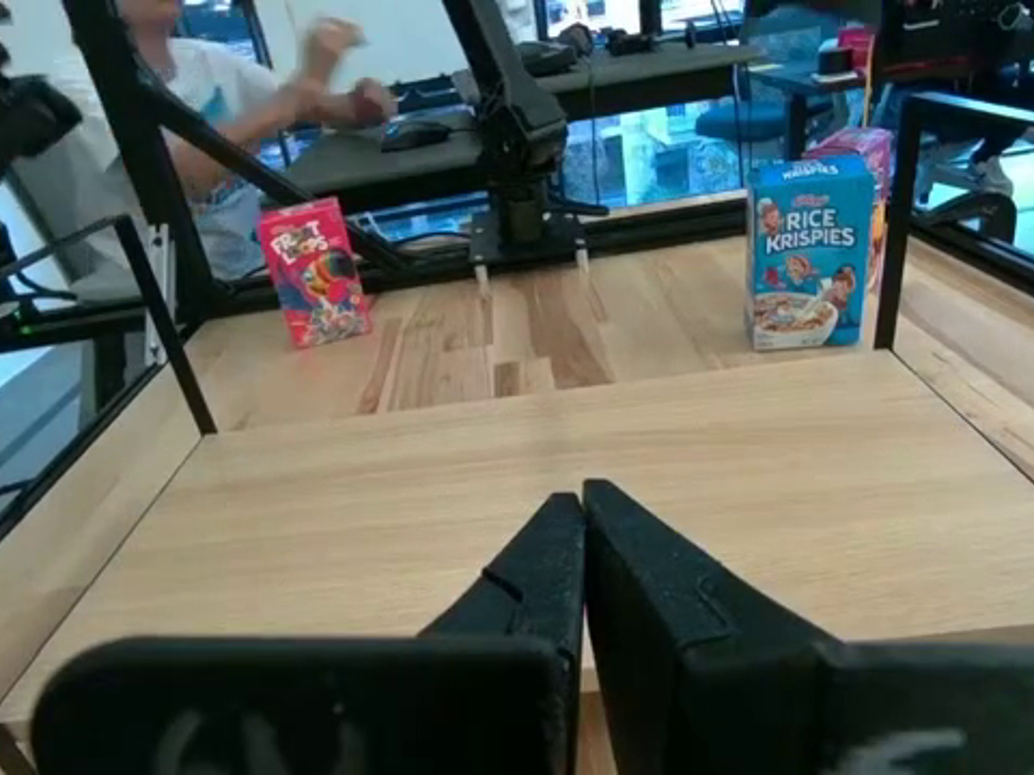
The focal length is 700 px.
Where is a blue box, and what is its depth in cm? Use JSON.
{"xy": [811, 196], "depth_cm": 45.0}
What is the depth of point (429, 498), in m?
0.332
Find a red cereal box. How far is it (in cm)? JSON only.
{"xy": [302, 233], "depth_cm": 60.8}
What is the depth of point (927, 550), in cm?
25.7
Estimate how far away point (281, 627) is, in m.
0.272
